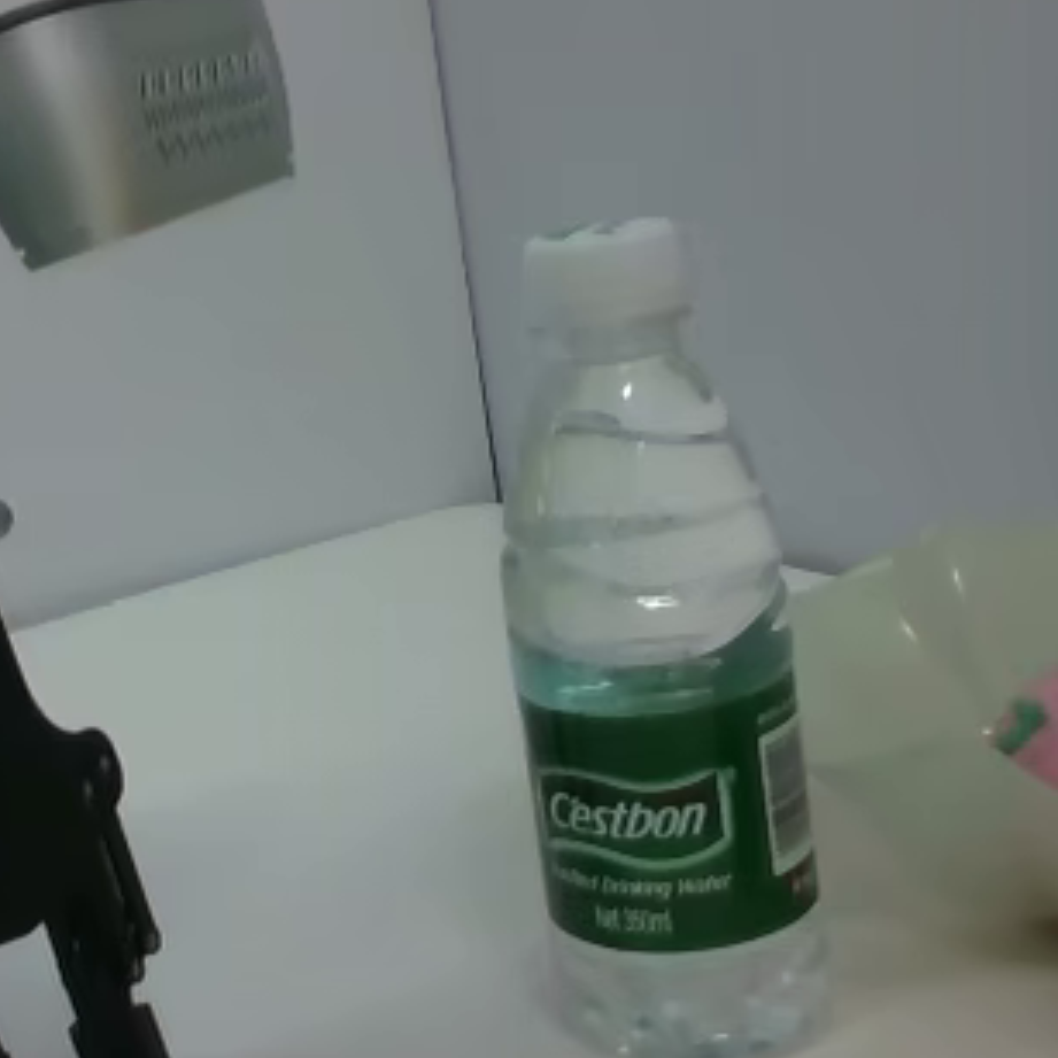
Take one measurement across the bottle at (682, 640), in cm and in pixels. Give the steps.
True size ≈ 5.5 cm
Edge pixels: (516, 663), (783, 627)
Apparent size = √((783 - 516)² + (663 - 627)²) = 269 px
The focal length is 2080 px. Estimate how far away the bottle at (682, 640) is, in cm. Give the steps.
Distance = focal length · true size / apparent size = 2080 · 5.5 / 269 = 42.5 cm
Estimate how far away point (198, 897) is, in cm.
58.3
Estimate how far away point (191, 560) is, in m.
0.939
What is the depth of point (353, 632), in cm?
81.7
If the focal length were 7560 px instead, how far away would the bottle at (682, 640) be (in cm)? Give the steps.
Distance = focal length · true size / apparent size = 7560 · 5.5 / 269 = 154.6 cm
